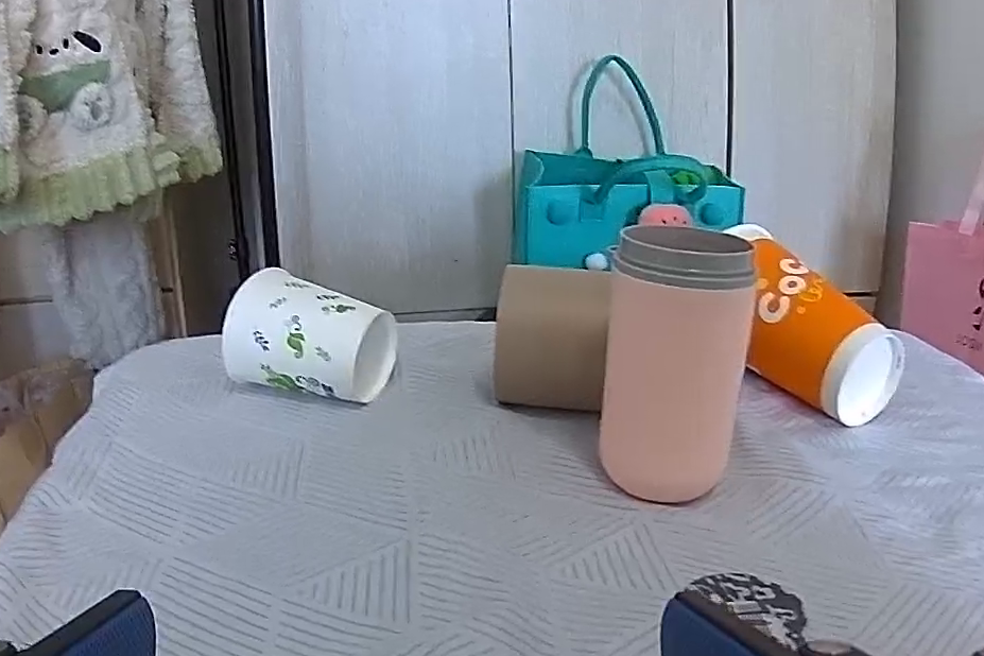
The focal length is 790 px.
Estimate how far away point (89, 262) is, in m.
1.057
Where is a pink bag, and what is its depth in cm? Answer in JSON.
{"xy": [982, 287], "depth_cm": 87.4}
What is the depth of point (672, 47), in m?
1.042
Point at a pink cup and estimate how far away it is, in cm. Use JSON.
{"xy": [682, 315], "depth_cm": 29.5}
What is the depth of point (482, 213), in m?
1.125
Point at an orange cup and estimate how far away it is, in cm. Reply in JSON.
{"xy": [816, 344], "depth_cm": 39.6}
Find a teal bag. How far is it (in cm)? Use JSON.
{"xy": [575, 206], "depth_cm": 92.8}
